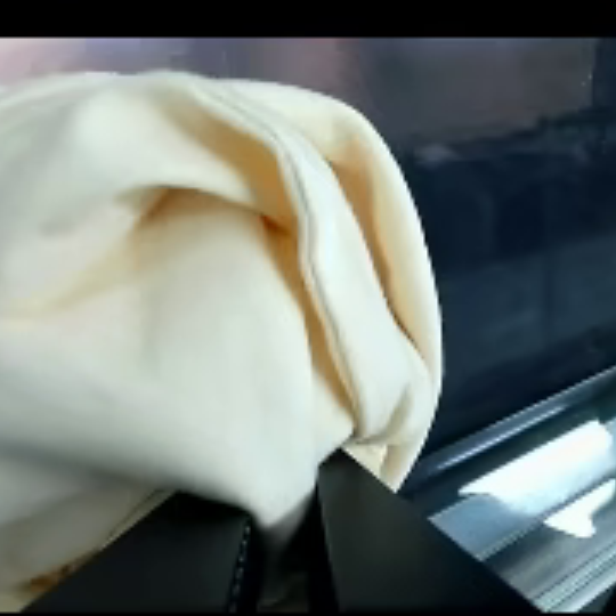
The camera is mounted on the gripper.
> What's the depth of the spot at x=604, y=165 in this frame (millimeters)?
518 mm.
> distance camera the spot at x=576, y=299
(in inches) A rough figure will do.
Maybe 21 in.
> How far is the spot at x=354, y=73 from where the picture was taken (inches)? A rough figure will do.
About 15 in from the camera.
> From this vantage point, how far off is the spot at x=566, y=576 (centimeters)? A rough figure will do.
Estimated at 53 cm.
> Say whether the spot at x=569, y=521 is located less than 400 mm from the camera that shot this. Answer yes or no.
No.
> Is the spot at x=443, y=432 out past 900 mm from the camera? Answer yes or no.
No.
